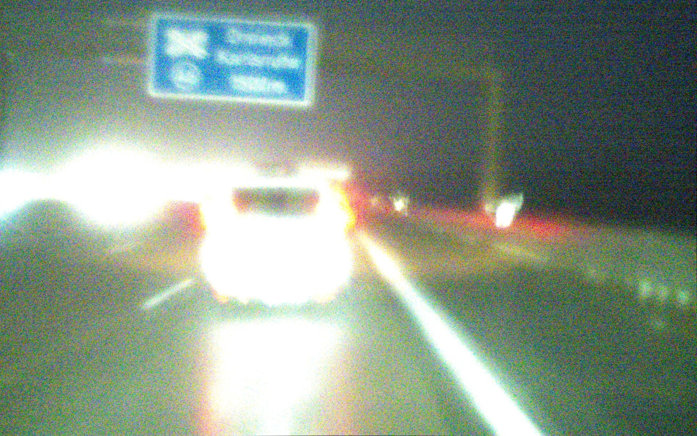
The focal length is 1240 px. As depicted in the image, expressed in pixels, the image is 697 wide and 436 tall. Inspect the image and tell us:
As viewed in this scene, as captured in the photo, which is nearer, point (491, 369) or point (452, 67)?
point (491, 369)

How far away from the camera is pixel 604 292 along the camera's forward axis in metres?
20.1

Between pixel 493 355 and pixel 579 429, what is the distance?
3.98 metres

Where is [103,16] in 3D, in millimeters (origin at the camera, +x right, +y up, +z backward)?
(-8917, 7176, -45668)

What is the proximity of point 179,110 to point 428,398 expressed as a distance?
37375mm

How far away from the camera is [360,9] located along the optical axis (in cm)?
4565

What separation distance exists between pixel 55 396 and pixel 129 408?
0.85 m

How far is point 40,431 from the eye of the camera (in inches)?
321

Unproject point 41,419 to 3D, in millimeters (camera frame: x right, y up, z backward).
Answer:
(-2066, -1386, -8435)

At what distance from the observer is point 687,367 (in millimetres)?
11787

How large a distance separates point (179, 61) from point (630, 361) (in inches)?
1401

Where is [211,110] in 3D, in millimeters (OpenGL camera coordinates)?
(-4953, 3753, -45892)

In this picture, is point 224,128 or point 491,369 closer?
point 491,369

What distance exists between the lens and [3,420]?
840cm

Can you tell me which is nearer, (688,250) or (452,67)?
(688,250)

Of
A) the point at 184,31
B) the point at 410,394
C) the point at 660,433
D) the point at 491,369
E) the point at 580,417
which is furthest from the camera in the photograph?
the point at 184,31

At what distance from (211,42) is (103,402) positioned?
3764 centimetres

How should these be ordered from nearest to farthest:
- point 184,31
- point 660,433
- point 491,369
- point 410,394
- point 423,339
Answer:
point 660,433, point 410,394, point 491,369, point 423,339, point 184,31

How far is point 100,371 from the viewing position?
10.8 m

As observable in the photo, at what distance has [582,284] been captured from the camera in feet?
73.6

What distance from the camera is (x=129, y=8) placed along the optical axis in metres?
45.4

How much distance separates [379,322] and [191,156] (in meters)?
31.9

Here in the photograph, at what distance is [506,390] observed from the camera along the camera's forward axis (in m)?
9.78
